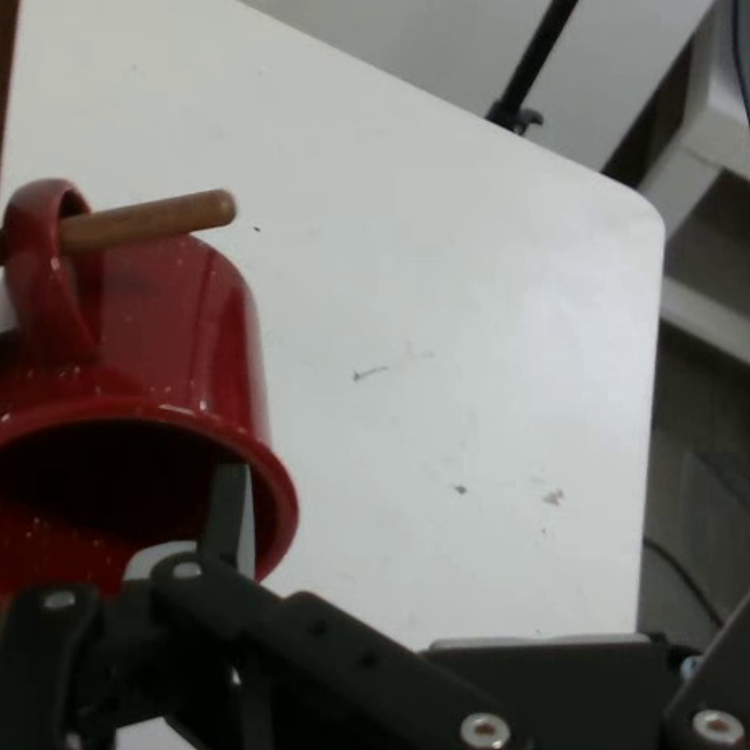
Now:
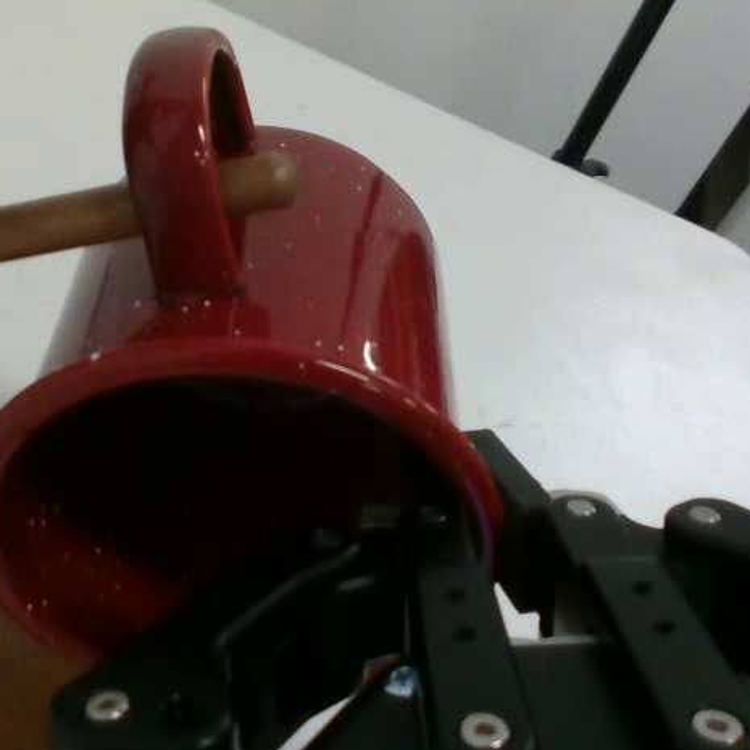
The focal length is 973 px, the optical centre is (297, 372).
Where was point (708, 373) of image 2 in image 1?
[603, 312]
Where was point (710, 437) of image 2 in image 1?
[598, 367]
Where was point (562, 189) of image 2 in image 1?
[491, 149]
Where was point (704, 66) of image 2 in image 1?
[639, 18]
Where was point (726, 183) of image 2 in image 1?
[671, 119]
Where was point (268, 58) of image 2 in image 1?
[233, 25]
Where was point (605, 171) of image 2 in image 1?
[540, 120]
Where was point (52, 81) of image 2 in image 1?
[42, 53]
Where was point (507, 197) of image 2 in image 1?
[442, 156]
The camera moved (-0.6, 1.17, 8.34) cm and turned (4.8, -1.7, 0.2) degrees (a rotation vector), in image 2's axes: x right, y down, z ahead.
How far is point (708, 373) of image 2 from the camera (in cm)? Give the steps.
Same point in image 1: (603, 312)
Lens distortion: small
Without the rotation = (603, 312) rotated by (-4.8, 1.7, -0.2) degrees = (634, 392)
Shift in x = 634 − 708 = -74 px
Pixels from centre = 634 − 297 = 337 px
Depth = (focal length × move right − pixels from centre × move ahead) ÷ shift = (973 × (-0.6) − 337 × 8.34) ÷ (-74) = (-583.8 − 2810.58) ÷ (-74) = -3394.38 ÷ (-74) = 45.9 cm
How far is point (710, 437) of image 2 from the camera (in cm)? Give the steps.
Same point in image 1: (598, 367)
Lens distortion: small
Without the rotation = (598, 367) rotated by (-4.8, 1.7, -0.2) degrees = (631, 448)
Shift in x = 631 − 710 = -79 px
Pixels from centre = 631 − 297 = 334 px
Depth = (focal length × move right − pixels from centre × move ahead) ÷ shift = (973 × (-0.6) − 334 × 8.34) ÷ (-79) = (-583.8 − 2785.56) ÷ (-79) = -3369.36 ÷ (-79) = 42.7 cm
